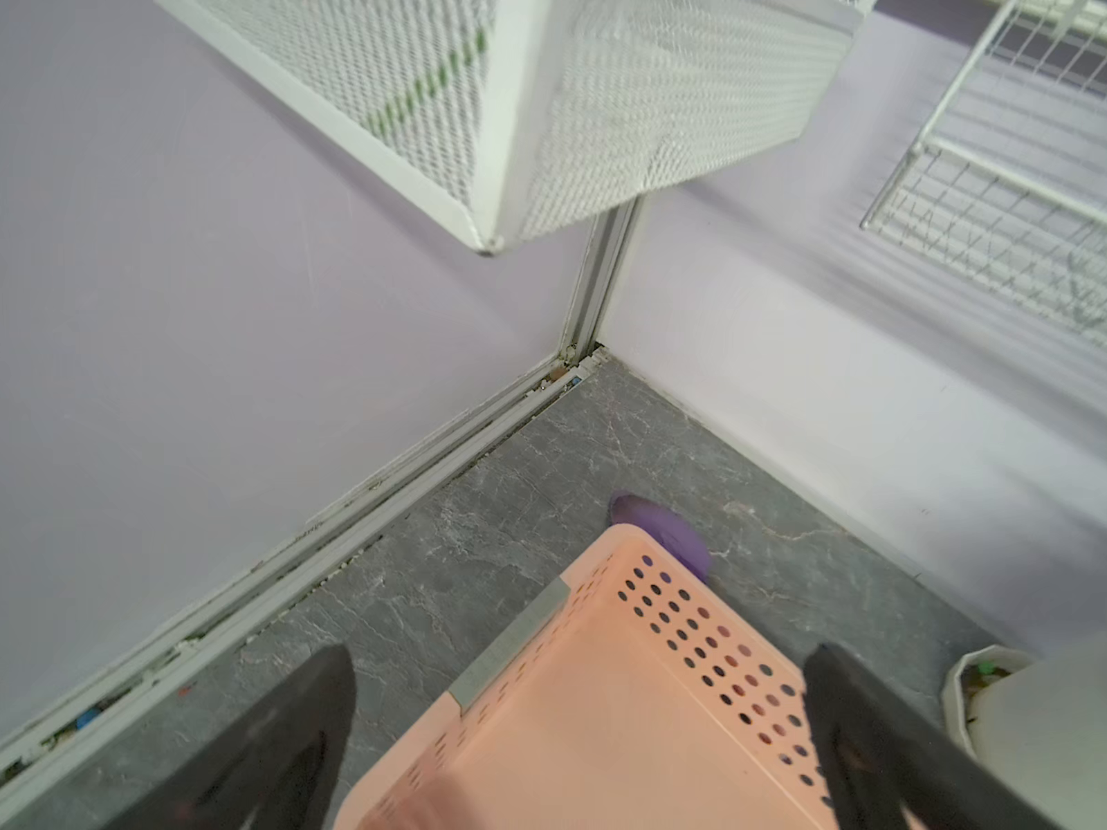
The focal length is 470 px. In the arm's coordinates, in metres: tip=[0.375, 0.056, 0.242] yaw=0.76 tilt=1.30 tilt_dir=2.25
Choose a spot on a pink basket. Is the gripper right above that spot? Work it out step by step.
Pink basket: pixel (625, 716)
Spot straight below the gripper: below the picture
Error right in the picture: about 0.100 m
Error up in the picture: about 0.059 m
Picture right, in the arm's axes = (cos(yaw), sin(yaw)) = (cos(0.76), sin(0.76)) = (0.725, 0.689)
Picture up, in the arm's axes = (-sin(yaw), cos(yaw)) = (-0.689, 0.725)
Move = error right * picture right + error up * picture up = 0.100 * (0.725, 0.689) + 0.059 * (-0.689, 0.725) = (0.032, 0.112) m
Target = tip + move = (0.375, 0.056) + (0.032, 0.112) = (0.407, 0.168) m
Length of the move = sqrt(0.032^2 + 0.112^2) = 0.116 m
Lined up (within 0.02 m)? 0.116 >= 0.02, so no
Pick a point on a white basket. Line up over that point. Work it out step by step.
White basket: pixel (523, 111)
Spot straight below the gripper: below the picture
Error right in the picture: about -0.030 m
Error up in the picture: about 0.061 m
Picture right, in the arm's axes = (cos(yaw), sin(yaw)) = (cos(0.76), sin(0.76)) = (0.725, 0.689)
Picture up, in the arm's axes = (-sin(yaw), cos(yaw)) = (-0.689, 0.725)
Move = error right * picture right + error up * picture up = -0.030 * (0.725, 0.689) + 0.061 * (-0.689, 0.725) = (-0.064, 0.024) m
Target = tip + move = (0.375, 0.056) + (-0.064, 0.024) = (0.311, 0.080) m
Length of the move = sqrt((-0.064)^2 + 0.024^2) = 0.068 m
Lined up already (within 0.02 m)? 0.068 >= 0.02, so no
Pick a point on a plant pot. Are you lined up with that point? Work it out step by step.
Plant pot: pixel (1067, 727)
Spot straight below the gripper: below the picture
Error right in the picture: about 0.363 m
Error up in the picture: about 0.048 m
Picture right, in the arm's axes = (cos(yaw), sin(yaw)) = (cos(0.76), sin(0.76)) = (0.725, 0.689)
Picture up, in the arm's axes = (-sin(yaw), cos(yaw)) = (-0.689, 0.725)
Move = error right * picture right + error up * picture up = 0.363 * (0.725, 0.689) + 0.048 * (-0.689, 0.725) = (0.230, 0.285) m
Target = tip + move = (0.375, 0.056) + (0.230, 0.285) = (0.605, 0.341) m
Length of the move = sqrt(0.230^2 + 0.285^2) = 0.366 m
Lined up (within 0.02 m)? 0.366 >= 0.02, so no
